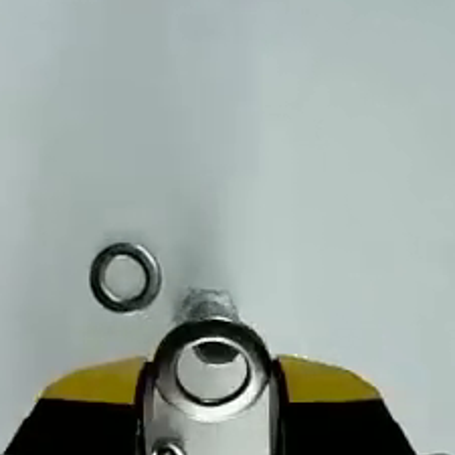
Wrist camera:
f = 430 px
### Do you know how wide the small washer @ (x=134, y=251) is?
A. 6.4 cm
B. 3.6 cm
B

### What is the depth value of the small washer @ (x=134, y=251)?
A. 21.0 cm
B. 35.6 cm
A

